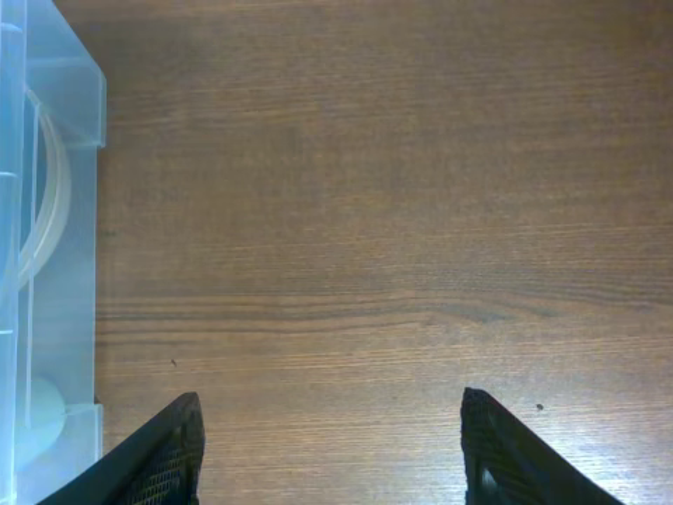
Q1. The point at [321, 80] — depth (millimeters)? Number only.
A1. 377

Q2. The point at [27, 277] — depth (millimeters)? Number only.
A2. 234

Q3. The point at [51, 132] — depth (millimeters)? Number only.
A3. 278

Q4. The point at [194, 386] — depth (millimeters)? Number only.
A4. 344

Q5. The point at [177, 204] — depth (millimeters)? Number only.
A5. 361

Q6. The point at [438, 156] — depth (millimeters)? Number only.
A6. 370

